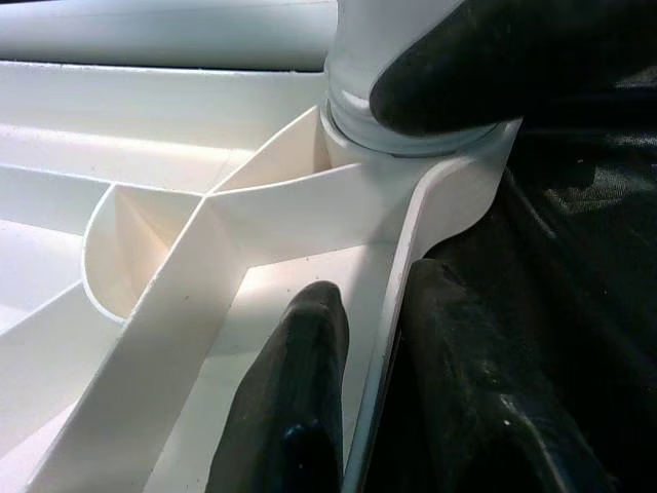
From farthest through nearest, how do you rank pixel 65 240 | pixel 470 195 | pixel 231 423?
pixel 65 240 → pixel 470 195 → pixel 231 423

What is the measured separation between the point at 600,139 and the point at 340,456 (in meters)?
0.126

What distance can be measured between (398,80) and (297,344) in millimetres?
54

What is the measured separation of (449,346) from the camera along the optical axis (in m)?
0.065

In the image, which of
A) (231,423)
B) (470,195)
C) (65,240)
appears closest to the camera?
(231,423)

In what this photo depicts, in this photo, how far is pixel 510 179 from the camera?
0.132m

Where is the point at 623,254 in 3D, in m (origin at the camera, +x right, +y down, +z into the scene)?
(0.077, 0.002, 0.109)

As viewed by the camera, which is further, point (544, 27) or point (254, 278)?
point (254, 278)

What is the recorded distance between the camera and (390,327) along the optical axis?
83mm

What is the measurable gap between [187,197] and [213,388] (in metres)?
0.058

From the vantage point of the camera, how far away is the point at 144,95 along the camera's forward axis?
183mm

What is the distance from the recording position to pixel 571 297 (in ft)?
0.344

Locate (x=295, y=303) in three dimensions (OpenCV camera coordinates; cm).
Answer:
(-0.7, 1.1, 8.2)

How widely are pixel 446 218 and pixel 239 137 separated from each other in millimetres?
104

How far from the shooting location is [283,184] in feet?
0.397

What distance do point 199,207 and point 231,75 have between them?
63 millimetres

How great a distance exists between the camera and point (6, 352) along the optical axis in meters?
0.116

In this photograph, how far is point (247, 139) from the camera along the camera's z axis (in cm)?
18.0

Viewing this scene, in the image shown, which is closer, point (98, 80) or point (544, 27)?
point (544, 27)

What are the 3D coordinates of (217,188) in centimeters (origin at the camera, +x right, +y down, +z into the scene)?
(-3.5, -1.8, 12.6)

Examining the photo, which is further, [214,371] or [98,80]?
[98,80]

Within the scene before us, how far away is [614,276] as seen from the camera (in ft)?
0.342

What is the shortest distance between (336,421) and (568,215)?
0.097m
